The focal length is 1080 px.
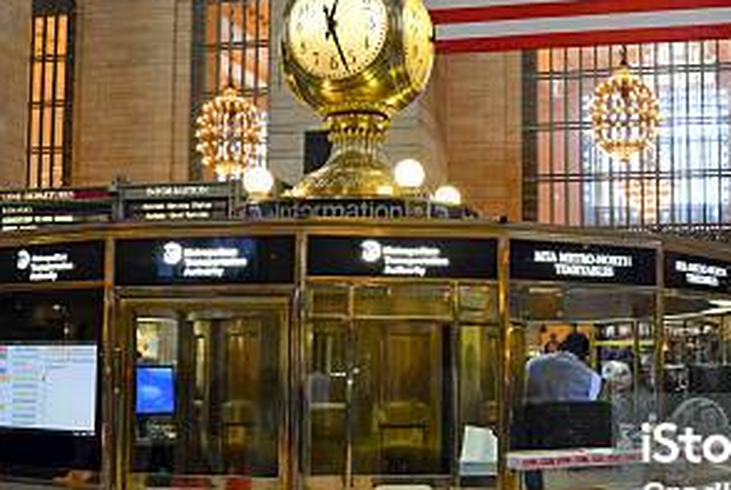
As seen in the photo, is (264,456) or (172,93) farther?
(172,93)

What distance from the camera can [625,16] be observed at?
1187 centimetres

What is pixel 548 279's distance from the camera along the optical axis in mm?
4170

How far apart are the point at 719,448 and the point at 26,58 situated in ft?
60.3

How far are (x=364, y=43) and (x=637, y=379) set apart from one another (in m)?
2.10

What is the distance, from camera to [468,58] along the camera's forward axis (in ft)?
83.3

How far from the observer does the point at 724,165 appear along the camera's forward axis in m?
24.8

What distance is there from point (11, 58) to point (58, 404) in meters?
17.0

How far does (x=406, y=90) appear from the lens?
555cm

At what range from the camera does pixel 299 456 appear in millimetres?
3986

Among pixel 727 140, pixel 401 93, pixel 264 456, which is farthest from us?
pixel 727 140

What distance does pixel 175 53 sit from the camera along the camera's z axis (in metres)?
26.4

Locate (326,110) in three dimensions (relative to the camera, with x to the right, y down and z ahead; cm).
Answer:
(-19, -68, 559)

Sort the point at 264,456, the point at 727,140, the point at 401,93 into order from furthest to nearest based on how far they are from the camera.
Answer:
the point at 727,140
the point at 401,93
the point at 264,456

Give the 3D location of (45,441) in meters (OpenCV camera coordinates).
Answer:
(-1.25, 0.78, 4.38)

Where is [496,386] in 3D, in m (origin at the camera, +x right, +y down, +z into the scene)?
(0.50, 0.54, 4.06)

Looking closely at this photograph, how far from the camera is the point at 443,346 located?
416 centimetres

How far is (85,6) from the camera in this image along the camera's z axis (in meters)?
27.3

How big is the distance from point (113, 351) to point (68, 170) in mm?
23883

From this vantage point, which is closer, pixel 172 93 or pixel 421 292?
pixel 421 292

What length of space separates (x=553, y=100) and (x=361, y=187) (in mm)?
21267

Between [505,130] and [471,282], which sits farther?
[505,130]

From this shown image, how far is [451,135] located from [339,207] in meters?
20.9
